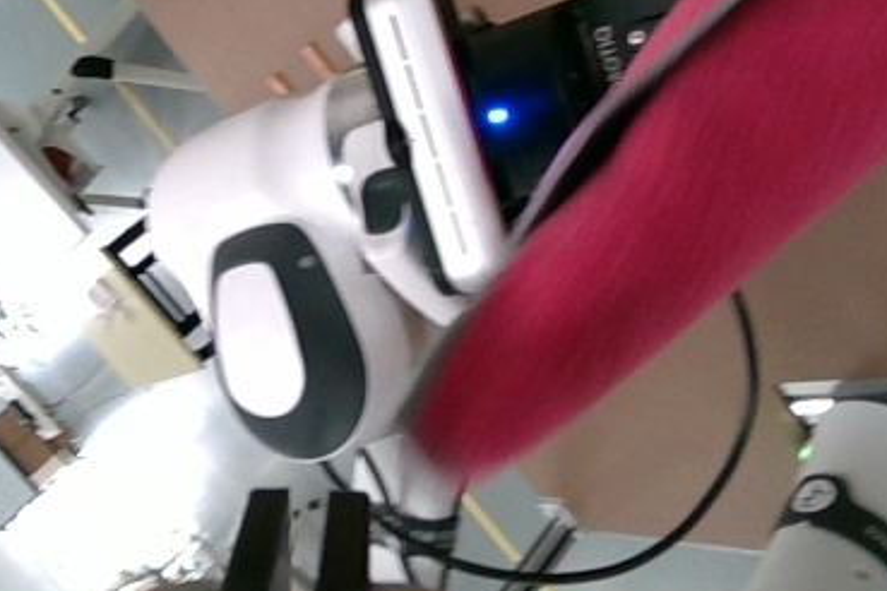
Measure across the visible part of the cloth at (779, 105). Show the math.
True span ~ 7.9 cm
Edge pixels: (680, 1), (855, 186)
Span in pixels = sqrt((855 - 680)**2 + (186 - 1)**2) = 255 px
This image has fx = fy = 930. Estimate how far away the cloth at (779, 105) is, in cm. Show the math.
Depth = focal length * true span / span in pixels = 930 * 7.9 / 255 = 28.8 cm
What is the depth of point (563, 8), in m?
0.37
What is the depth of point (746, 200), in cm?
27.4
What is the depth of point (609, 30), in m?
0.36
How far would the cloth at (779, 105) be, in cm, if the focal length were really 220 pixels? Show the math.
Depth = focal length * true span / span in pixels = 220 * 7.9 / 255 = 6.8 cm
